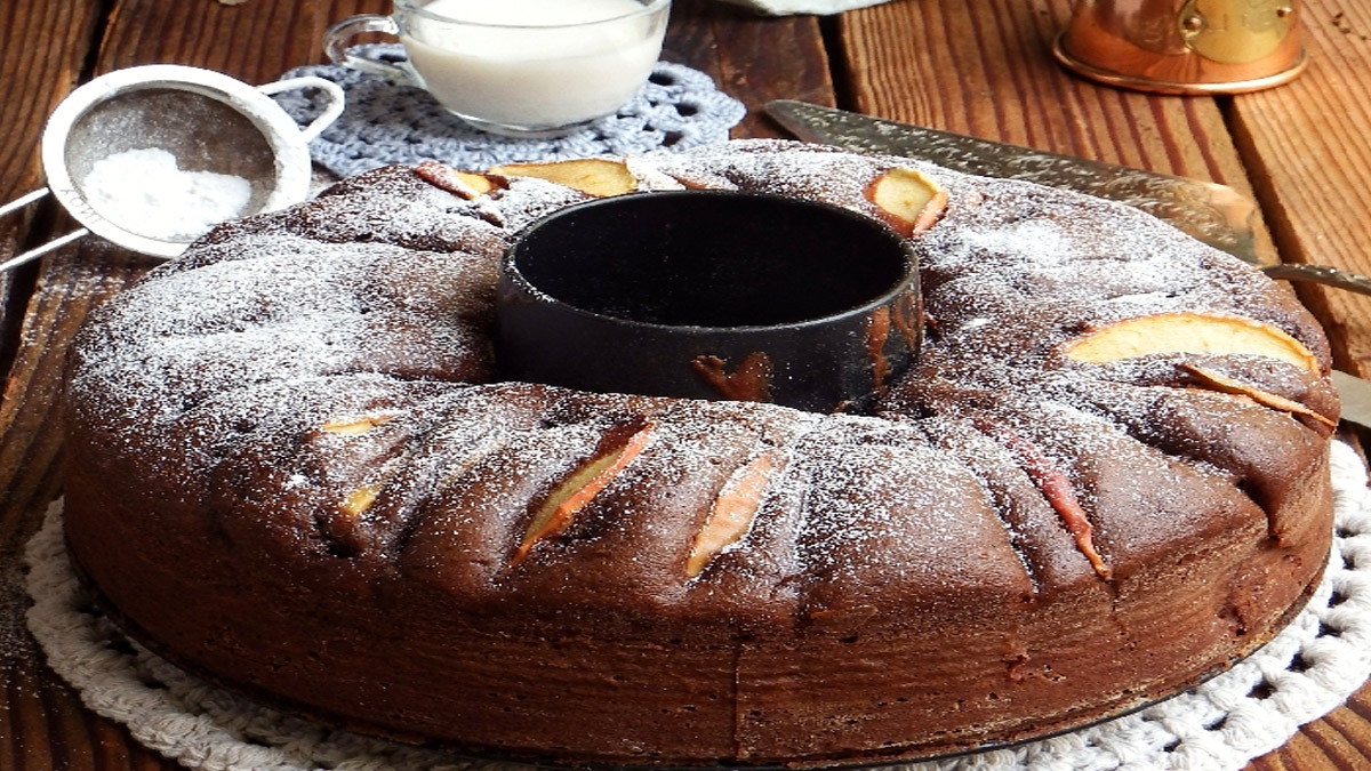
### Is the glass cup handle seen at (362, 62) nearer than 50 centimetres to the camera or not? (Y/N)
N.

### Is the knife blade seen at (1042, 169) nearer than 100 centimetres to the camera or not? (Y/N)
Y.

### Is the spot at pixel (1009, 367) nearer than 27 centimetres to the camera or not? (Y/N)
N.

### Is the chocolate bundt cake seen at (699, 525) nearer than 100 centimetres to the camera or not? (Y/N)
Y.

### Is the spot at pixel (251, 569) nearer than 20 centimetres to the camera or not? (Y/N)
N.

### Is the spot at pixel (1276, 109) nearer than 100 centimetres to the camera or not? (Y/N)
Y.

